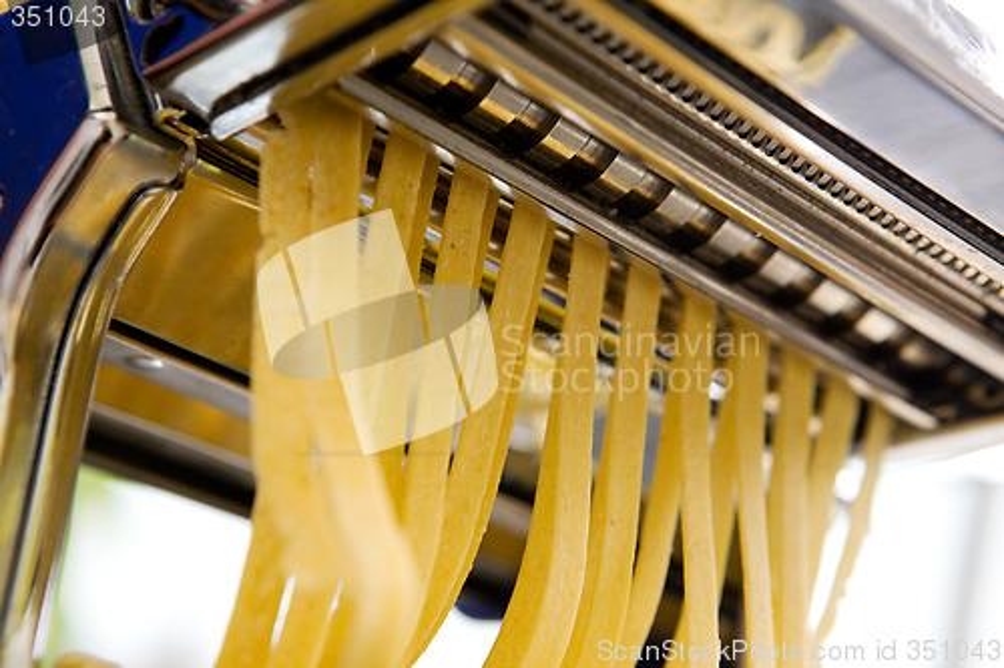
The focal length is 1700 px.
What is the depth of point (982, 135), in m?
0.318
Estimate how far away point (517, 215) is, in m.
0.342
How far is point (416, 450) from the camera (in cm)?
31.2
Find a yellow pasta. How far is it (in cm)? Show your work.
Location: (490, 418)
Endpoints: (414, 658), (539, 209)
Apparent span = √((539 - 414)² + (658 - 209)²) = 466 px
Actual span ≈ 9.0 cm
Depth = focal length × actual span / apparent span = 1700 × 9.0 / 466 = 32.8 cm
